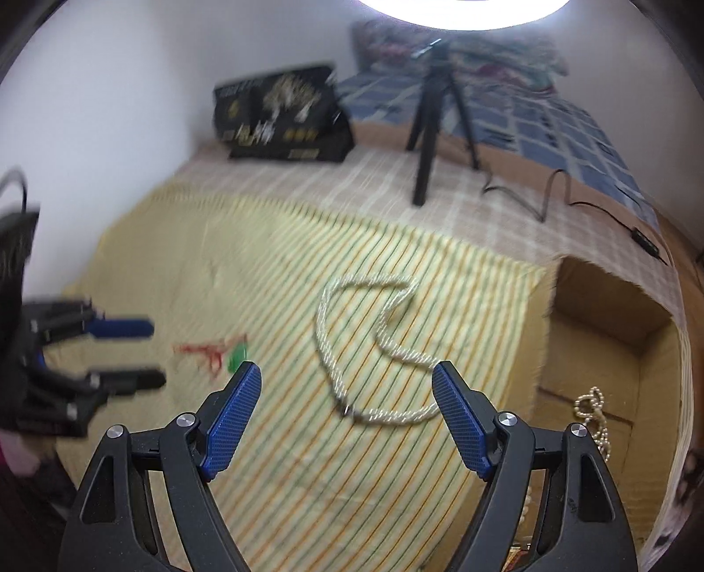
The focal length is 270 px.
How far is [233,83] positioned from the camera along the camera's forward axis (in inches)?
12.34

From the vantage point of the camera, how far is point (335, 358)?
205 millimetres

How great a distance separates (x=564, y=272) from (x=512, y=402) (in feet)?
0.368

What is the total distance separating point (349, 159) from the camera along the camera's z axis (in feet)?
1.205

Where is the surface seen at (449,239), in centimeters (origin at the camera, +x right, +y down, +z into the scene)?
(10.1, -5.2, 24.9)

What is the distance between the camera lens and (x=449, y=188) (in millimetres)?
307

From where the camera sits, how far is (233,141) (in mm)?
382

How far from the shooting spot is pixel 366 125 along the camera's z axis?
43.5 cm

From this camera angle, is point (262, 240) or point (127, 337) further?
point (262, 240)

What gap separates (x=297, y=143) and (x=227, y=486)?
421 mm

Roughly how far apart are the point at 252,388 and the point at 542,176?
0.464 m

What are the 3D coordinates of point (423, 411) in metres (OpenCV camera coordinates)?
(0.053, 0.083, 0.171)

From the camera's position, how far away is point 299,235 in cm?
28.4

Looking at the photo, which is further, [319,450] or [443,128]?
[443,128]

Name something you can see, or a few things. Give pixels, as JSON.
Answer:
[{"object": "open cardboard box", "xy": [616, 334]}]

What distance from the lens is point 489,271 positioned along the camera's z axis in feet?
0.754

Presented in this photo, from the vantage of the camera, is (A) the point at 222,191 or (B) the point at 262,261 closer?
(B) the point at 262,261

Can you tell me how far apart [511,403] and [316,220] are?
0.854 feet
